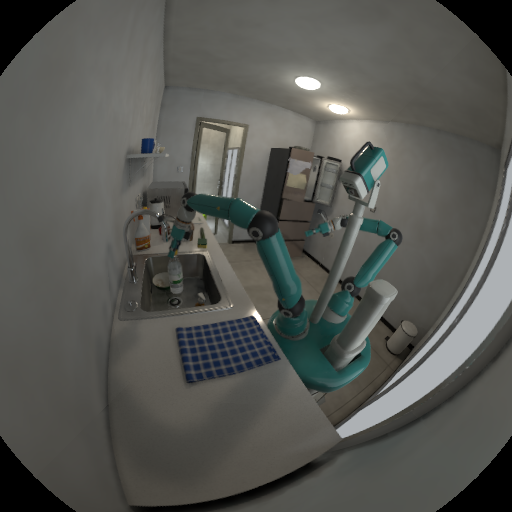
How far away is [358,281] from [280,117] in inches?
119.89

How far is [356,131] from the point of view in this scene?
214.3 centimetres

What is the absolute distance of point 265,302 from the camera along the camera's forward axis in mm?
2205

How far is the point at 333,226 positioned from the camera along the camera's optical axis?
92.7cm

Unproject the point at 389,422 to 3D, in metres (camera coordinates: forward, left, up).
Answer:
(0.227, -0.303, -0.378)

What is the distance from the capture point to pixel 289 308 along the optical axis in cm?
65.3

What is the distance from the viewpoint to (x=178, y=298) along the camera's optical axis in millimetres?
1003

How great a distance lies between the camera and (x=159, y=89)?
1352 mm

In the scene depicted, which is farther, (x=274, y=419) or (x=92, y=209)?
(x=92, y=209)

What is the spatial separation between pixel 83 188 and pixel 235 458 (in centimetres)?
84.8

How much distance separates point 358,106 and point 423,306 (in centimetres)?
258.5

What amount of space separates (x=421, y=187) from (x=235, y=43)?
239.1 cm

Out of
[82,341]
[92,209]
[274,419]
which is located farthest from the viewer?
[92,209]

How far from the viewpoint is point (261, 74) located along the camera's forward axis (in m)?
1.399

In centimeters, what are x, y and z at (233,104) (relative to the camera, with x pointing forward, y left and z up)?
(221.2, 34.3, 231.0)

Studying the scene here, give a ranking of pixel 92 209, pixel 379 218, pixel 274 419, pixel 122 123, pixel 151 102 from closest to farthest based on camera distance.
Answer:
1. pixel 274 419
2. pixel 92 209
3. pixel 122 123
4. pixel 151 102
5. pixel 379 218

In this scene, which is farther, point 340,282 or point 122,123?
point 340,282

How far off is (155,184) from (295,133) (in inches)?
101.29

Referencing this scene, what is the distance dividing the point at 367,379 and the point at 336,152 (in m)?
3.179

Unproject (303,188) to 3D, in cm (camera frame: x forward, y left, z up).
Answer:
(247.1, -66.6, 94.6)

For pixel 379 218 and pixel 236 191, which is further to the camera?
pixel 236 191

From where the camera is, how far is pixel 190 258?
1.141 metres

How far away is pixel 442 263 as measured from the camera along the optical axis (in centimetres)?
134.9
